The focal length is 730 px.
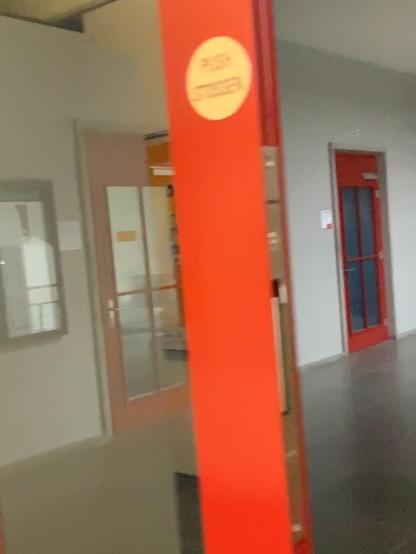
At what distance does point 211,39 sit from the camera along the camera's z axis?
548 millimetres

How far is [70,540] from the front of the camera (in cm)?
135

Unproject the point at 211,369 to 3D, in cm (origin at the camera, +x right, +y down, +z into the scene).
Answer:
(0, 7, 59)

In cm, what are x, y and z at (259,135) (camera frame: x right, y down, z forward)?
(4, -11, 54)

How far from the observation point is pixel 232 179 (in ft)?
1.82

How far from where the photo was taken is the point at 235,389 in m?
0.57

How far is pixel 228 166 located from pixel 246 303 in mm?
105

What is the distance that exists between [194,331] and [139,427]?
3.09ft

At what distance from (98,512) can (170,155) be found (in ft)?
3.25

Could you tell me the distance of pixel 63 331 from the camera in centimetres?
136

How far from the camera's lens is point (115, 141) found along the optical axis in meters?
1.47

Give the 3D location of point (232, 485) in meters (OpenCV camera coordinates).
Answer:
(0.02, 0.17, 0.58)

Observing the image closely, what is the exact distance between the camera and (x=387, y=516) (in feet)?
12.0

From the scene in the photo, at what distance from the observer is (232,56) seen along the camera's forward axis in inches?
21.3

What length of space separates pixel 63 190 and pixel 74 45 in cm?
28

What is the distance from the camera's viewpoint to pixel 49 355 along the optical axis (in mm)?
1329
